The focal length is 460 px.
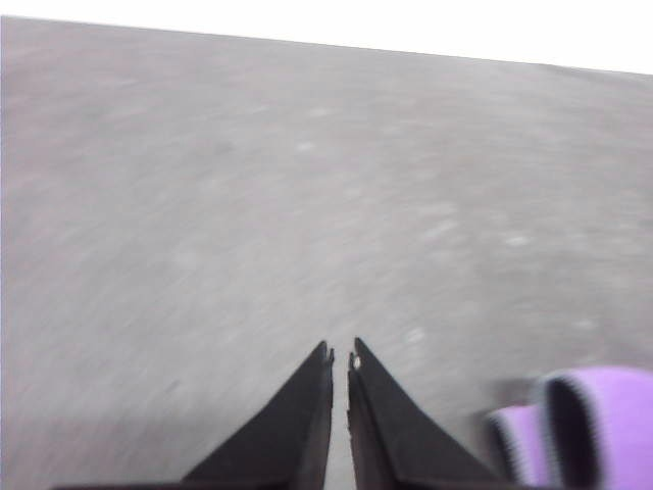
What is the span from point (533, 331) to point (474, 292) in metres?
0.047

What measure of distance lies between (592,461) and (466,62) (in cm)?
59.7

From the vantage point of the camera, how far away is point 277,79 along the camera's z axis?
57.2 centimetres

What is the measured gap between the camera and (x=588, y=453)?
0.241m

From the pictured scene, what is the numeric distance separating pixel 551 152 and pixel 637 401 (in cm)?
33.1

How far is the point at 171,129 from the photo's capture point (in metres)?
0.458

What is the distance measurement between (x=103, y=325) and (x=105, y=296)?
23mm

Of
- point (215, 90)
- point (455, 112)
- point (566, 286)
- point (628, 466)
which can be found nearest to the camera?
point (628, 466)

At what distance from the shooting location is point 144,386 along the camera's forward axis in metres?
0.261

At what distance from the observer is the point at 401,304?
0.329 m

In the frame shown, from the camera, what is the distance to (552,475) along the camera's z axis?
22.9cm

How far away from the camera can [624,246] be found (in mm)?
413

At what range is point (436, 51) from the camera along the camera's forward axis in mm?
697

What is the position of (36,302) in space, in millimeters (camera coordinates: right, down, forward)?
(-190, 37, 292)

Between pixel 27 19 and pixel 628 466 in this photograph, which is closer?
pixel 628 466

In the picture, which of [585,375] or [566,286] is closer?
[585,375]

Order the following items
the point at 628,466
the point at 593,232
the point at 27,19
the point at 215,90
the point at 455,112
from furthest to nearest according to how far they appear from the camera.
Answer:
the point at 27,19 → the point at 455,112 → the point at 215,90 → the point at 593,232 → the point at 628,466

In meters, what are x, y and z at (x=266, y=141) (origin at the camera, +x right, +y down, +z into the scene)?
(-0.073, -0.103, 0.466)

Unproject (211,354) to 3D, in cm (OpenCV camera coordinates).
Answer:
(-7.7, 6.7, 28.1)

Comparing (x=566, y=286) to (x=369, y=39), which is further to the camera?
(x=369, y=39)

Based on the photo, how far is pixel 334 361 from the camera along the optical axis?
0.110 meters

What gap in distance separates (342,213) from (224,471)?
1.092ft

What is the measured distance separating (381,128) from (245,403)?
35.1cm
